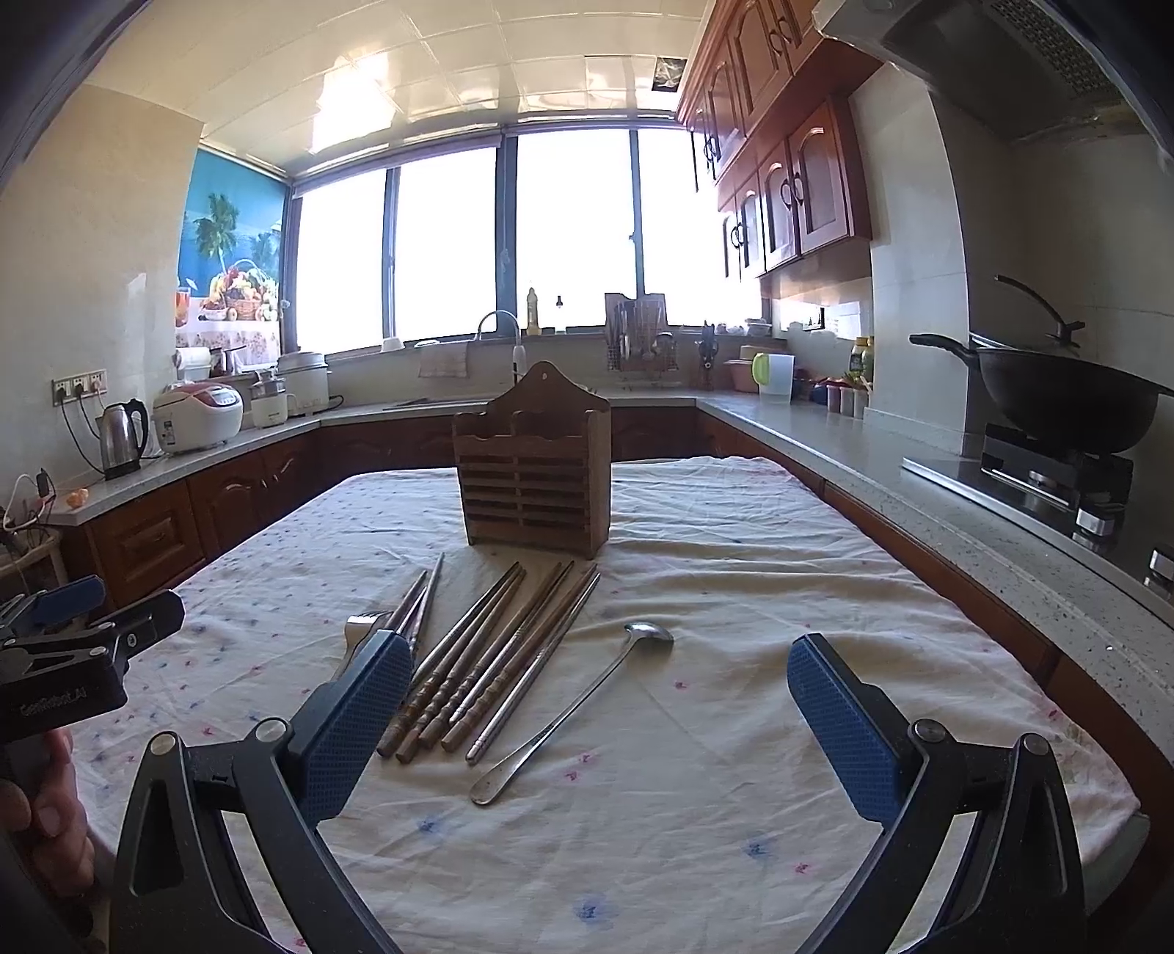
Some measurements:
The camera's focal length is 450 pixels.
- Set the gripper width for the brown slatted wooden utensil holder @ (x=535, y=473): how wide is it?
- 0.158 meters.
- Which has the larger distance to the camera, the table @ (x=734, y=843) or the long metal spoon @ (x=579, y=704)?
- The long metal spoon.
